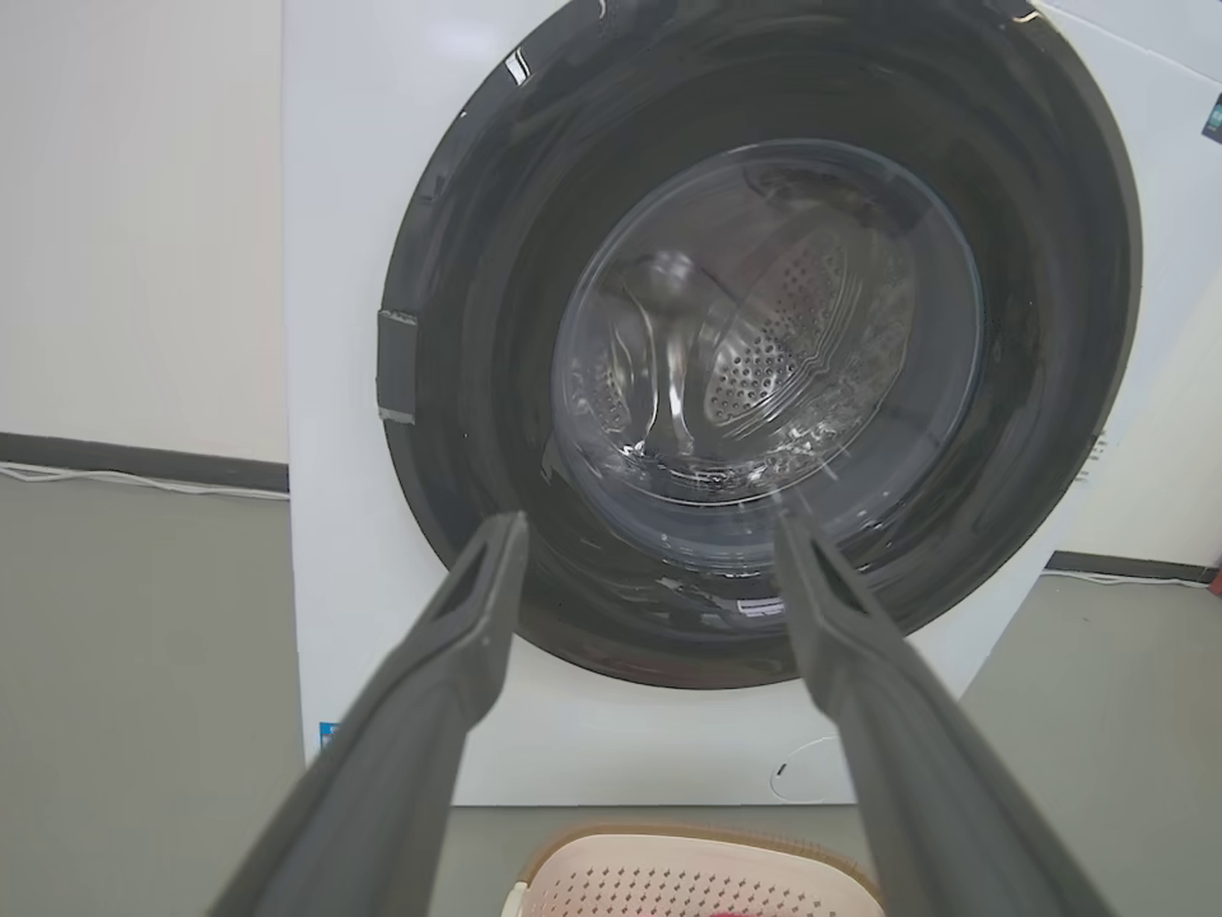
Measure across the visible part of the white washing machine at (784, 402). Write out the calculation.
Physical span ≈ 59.9 cm
Opposite edges: (290, 402), (1139, 402)
Span in pixels = 1139 − 290 = 849 px
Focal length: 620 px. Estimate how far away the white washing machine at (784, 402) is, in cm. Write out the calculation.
Depth = focal length × physical span ÷ span in pixels = 620 × 59.9 ÷ 849 = 43.7 cm
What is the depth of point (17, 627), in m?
0.668
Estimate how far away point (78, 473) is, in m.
0.941
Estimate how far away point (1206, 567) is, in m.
1.556
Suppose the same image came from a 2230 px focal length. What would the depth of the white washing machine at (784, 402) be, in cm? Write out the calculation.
Depth = focal length × physical span ÷ span in pixels = 2230 × 59.9 ÷ 849 = 157.3 cm
